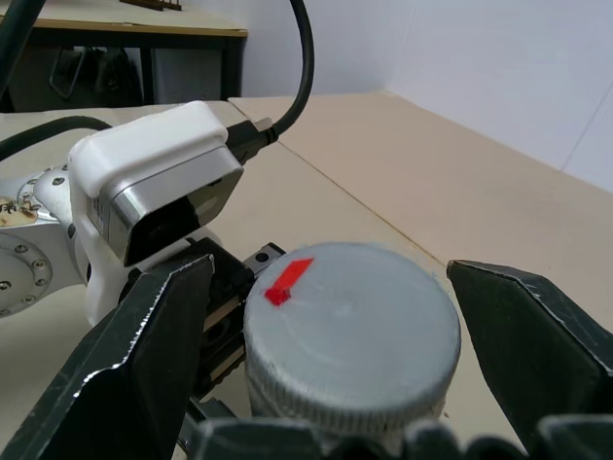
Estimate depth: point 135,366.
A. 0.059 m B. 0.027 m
A
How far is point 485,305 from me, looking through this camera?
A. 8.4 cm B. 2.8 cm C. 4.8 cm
A
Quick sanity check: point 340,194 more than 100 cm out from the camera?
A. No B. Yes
A
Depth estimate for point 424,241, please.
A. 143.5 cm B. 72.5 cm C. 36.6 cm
C
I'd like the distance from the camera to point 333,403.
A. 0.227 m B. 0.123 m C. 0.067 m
C
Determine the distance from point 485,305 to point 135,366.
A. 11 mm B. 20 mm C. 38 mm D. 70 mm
D
